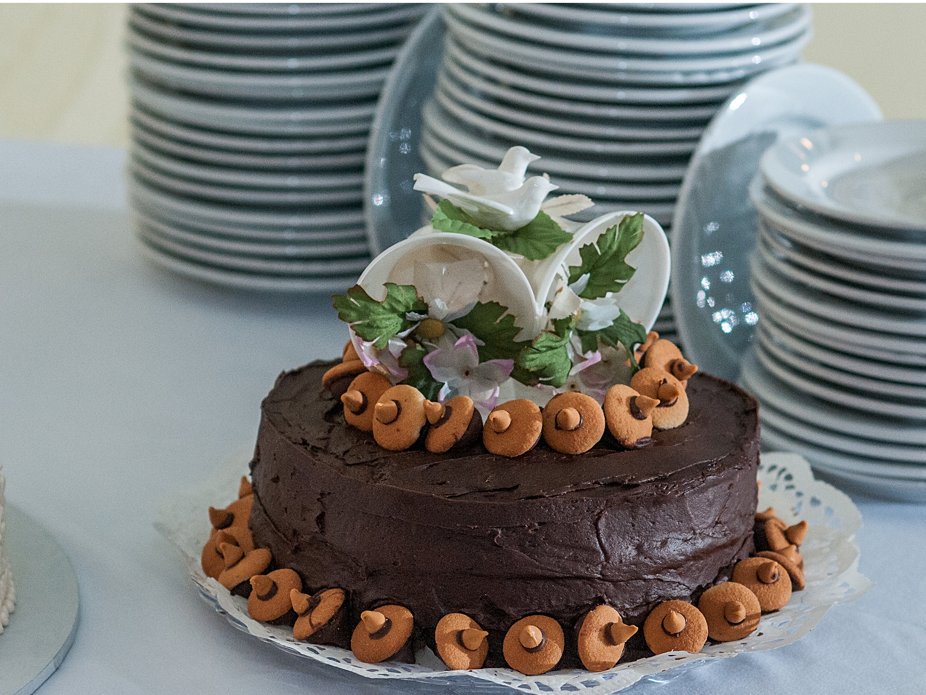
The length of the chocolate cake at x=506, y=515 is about 20.4 cm.
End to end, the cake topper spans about 14.1 cm.
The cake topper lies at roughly 74.8 cm from the camera.
